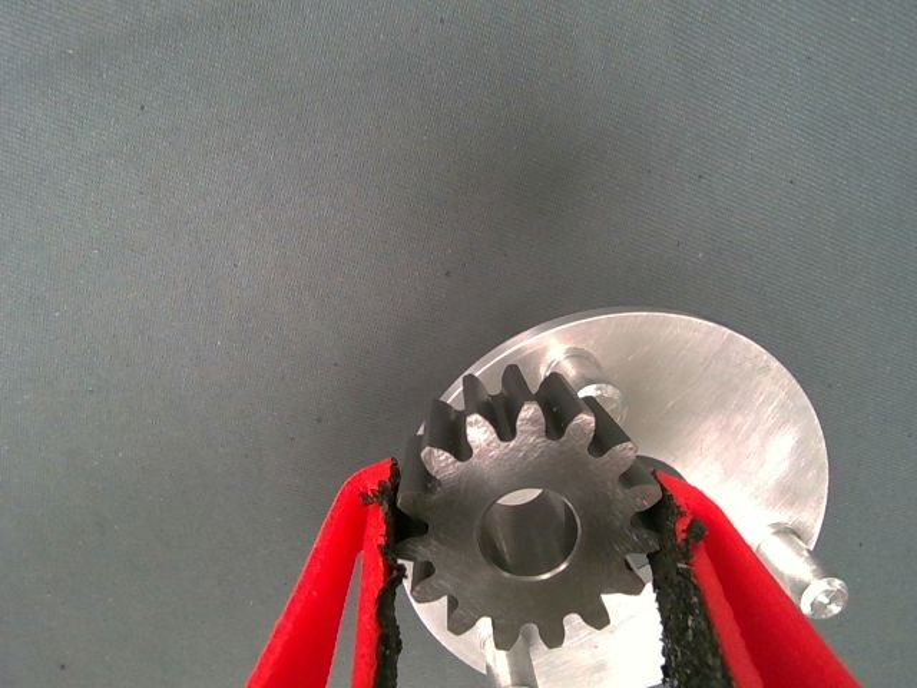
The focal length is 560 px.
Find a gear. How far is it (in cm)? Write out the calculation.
Pixel: (523, 486)
Edges: (400, 507), (646, 507)
Apparent size = 646 − 400 = 246 px
Physical size ≈ 3.7 cm
Distance = focal length × physical size ÷ apparent size = 560 × 3.7 ÷ 246 = 8.4 cm
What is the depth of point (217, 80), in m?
0.130
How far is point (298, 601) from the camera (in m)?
0.066
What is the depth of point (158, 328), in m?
0.145
